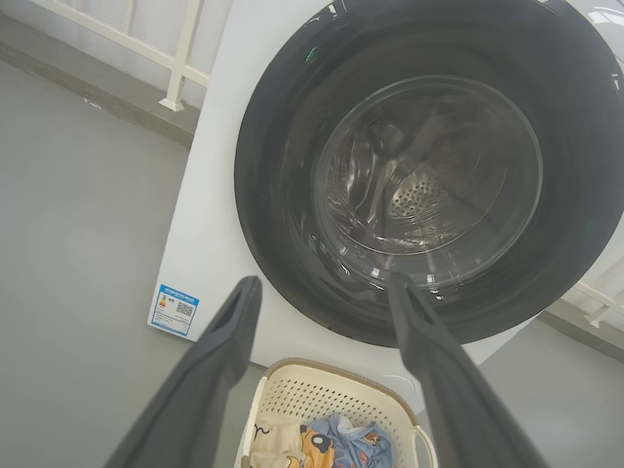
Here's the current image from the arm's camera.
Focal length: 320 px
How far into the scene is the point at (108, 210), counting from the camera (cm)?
77.2 cm
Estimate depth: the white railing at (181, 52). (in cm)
100.3 cm
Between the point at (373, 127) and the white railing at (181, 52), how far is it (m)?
0.882 m
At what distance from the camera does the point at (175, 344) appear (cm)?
59.3 cm
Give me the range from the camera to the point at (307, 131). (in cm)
36.7 cm
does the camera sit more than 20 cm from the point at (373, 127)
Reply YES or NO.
YES
